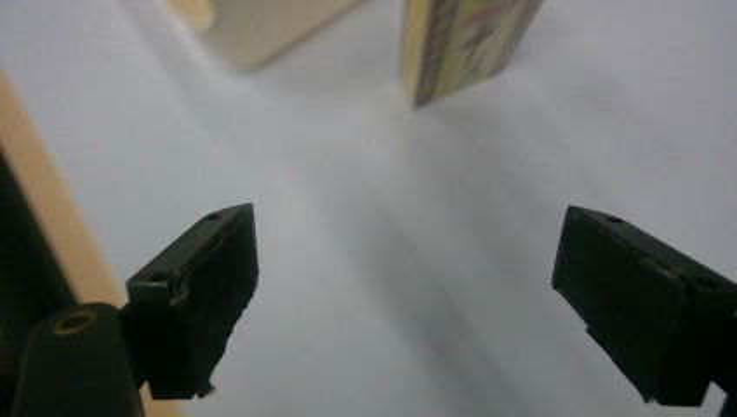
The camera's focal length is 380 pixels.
3D distance between the tray at pixel (263, 26) and the box at pixel (464, 39)	4.3 inches
real distance point (644, 270) to point (537, 330)	5.7 inches
point (46, 242) range from camera	9.9 inches
distance camera to point (644, 270)	2.7 inches
depth order point (633, 325) vs the box at pixel (464, 39) - farther	the box at pixel (464, 39)
distance between point (346, 264) and point (298, 367)	2.3 inches
